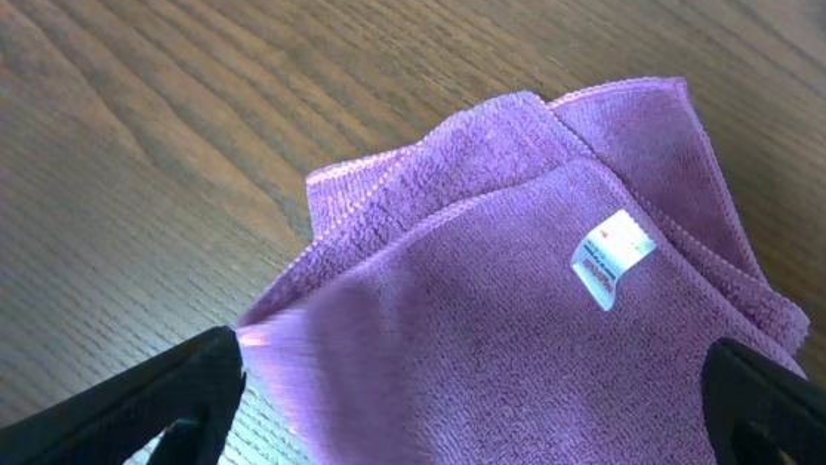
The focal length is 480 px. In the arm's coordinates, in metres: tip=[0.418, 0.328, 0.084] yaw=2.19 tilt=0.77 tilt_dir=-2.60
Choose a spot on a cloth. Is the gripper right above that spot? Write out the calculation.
Cloth: at (395, 295)
Spot straight below the gripper: (451, 369)
Offset right in the image ≈ -0.021 m
Offset up in the image ≈ 0.025 m
Image right, in the arm's axes = (cos(yaw), sin(yaw)) = (cos(2.19), sin(2.19)) = (-0.580, 0.814)
Image up, in the arm's axes = (-sin(yaw), cos(yaw)) = (-0.814, -0.580)
Move = offset right × image right + offset up × image up = -0.021 × (-0.580, 0.814) + 0.025 × (-0.814, -0.580) = (-0.008, -0.032) m
Target = tip + move = (0.418, 0.328) + (-0.008, -0.032) = (0.410, 0.296) m
Distance to move = √((-0.008)² + (-0.032)²) = 0.033 m
Lined up (within 0.02 m)? 0.033 ≥ 0.02, so no
